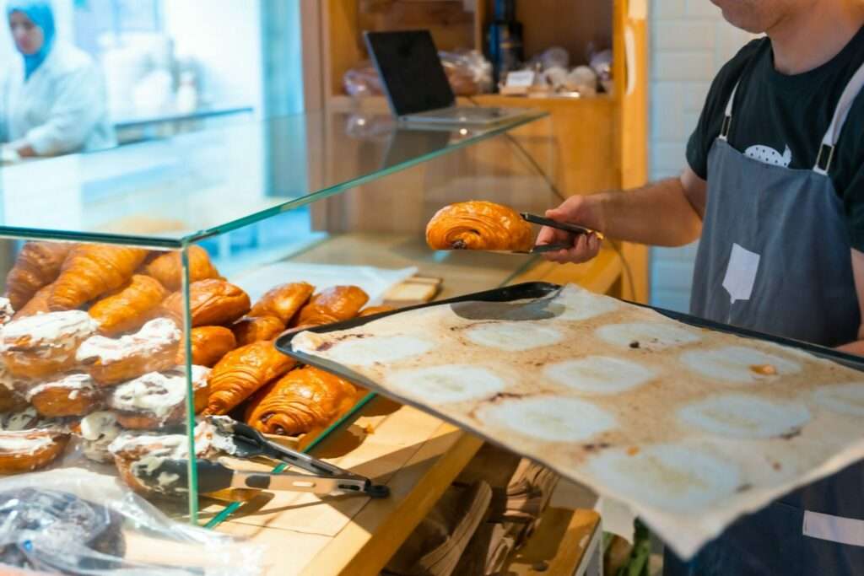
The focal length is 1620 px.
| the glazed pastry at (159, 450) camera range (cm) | 162.4 |
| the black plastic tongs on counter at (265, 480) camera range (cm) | 170.2 |
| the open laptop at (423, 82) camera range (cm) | 273.0 |
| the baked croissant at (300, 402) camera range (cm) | 182.1 |
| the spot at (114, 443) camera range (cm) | 165.3 |
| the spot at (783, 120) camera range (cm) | 201.8 |
